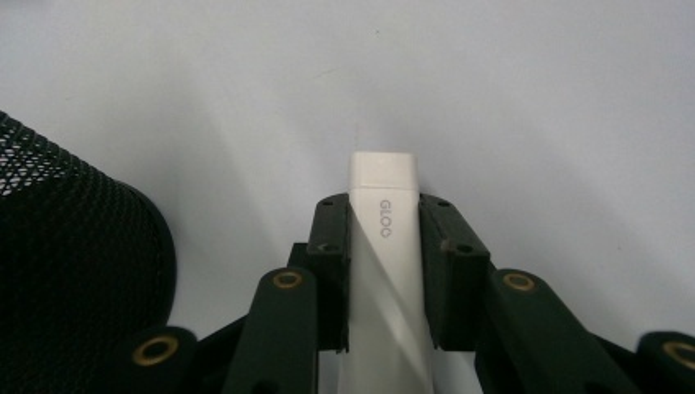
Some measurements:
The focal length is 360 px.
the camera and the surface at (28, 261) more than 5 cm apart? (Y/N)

Y

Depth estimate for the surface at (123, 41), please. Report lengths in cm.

The depth is 16.0 cm.

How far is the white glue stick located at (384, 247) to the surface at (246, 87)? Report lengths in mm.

My estimate is 93 mm.

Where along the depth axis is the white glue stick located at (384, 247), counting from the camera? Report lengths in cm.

Depth: 8.5 cm.

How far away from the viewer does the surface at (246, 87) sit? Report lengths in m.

About 0.142 m.

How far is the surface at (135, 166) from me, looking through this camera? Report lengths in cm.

13.3 cm from the camera.

